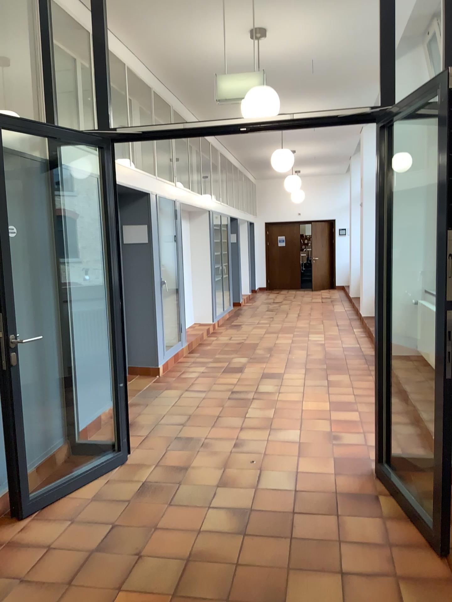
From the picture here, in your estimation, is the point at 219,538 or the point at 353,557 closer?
the point at 353,557

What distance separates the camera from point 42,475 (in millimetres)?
3314

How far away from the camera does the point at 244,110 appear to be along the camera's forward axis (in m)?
3.31

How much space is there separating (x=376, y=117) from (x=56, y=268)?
2.39 m

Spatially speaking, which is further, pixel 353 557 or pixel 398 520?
pixel 398 520

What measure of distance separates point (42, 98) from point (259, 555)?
126 inches

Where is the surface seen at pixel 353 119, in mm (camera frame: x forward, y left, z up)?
(3152, -805, 1098)

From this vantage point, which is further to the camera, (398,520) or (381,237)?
(381,237)

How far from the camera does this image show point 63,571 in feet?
7.87

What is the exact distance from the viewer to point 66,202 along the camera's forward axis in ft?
12.3

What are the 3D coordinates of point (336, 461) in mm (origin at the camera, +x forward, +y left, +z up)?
(3467, -772, -1153)

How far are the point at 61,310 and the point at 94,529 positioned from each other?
1.58 metres

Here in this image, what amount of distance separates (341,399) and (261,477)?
5.73 feet

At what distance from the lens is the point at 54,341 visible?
3.61 metres

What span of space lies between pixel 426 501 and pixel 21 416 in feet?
7.66

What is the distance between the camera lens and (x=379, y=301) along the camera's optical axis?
320 centimetres

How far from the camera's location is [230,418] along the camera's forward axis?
436 centimetres

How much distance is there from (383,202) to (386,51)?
925 millimetres

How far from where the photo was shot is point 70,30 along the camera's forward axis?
4.25 metres

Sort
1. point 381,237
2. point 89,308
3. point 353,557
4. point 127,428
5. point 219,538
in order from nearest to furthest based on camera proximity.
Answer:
point 353,557, point 219,538, point 381,237, point 127,428, point 89,308

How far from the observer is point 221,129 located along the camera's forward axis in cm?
341

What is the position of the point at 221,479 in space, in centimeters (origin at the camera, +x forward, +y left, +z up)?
(325, 2, -120)

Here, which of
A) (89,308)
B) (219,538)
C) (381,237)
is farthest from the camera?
(89,308)
